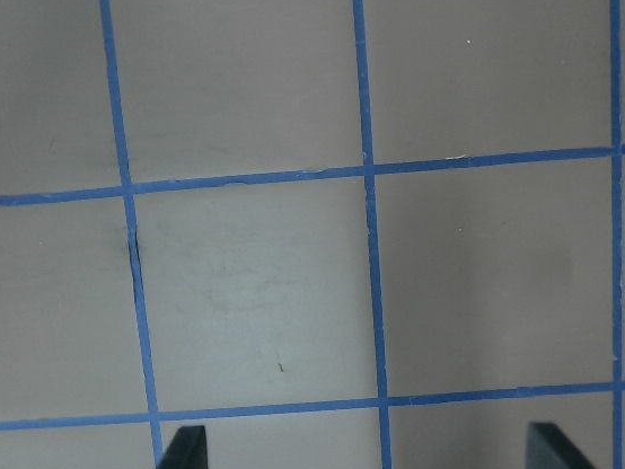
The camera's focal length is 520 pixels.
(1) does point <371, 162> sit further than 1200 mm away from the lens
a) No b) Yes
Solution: a
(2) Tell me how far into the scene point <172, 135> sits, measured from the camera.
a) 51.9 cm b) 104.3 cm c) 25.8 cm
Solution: a
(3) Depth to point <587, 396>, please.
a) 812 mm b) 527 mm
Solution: b
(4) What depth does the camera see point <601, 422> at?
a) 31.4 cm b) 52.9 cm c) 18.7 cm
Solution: b
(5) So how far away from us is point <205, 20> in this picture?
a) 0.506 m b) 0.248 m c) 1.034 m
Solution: a
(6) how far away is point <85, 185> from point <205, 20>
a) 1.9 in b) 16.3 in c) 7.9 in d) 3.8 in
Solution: c
